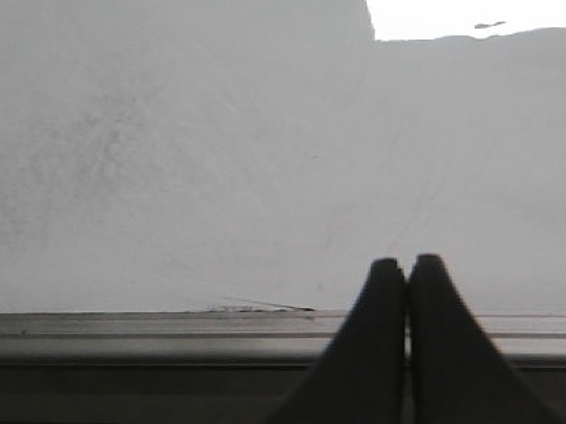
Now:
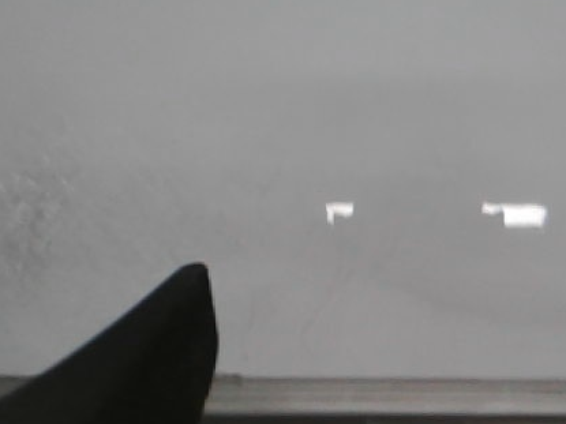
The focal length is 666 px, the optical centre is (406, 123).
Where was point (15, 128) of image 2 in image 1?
[102, 54]
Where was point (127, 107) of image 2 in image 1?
[211, 28]
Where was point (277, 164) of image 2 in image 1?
[360, 74]
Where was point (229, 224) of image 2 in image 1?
[307, 138]
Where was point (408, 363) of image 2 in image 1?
[514, 293]
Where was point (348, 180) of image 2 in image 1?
[437, 87]
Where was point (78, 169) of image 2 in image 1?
[157, 90]
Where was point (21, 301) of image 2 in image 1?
[84, 228]
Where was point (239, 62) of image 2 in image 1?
out of view
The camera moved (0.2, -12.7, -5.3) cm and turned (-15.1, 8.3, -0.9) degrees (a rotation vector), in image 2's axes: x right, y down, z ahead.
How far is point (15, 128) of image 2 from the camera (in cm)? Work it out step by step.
In image 1: (102, 54)
Lens distortion: small
Without the rotation = (102, 54) rotated by (15.1, -8.3, 0.9) degrees = (-49, -154)
Disparity in y = -154 - 128 = -282 px
Pixels from centre = -154 - 123 = -277 px
Depth = (focal length * move down - pixels from centre * move ahead) / disparity = (666 * (-12.7) - (-277) * (-5.3)) / (-282) = (-8458.2 - 1468.1) / (-282) = -9926.3 / (-282) = 35.2 cm
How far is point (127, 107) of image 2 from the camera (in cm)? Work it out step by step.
In image 1: (211, 28)
Lens distortion: small
Without the rotation = (211, 28) rotated by (15.1, -8.3, 0.9) degrees = (83, -179)
Disparity in y = -179 - 107 = -286 px
Pixels from centre = -179 - 123 = -302 px
Depth = (focal length * move down - pixels from centre * move ahead) / disparity = (666 * (-12.7) - (-302) * (-5.3)) / (-286) = (-8458.2 - 1600.6) / (-286) = -10058.8 / (-286) = 35.2 cm
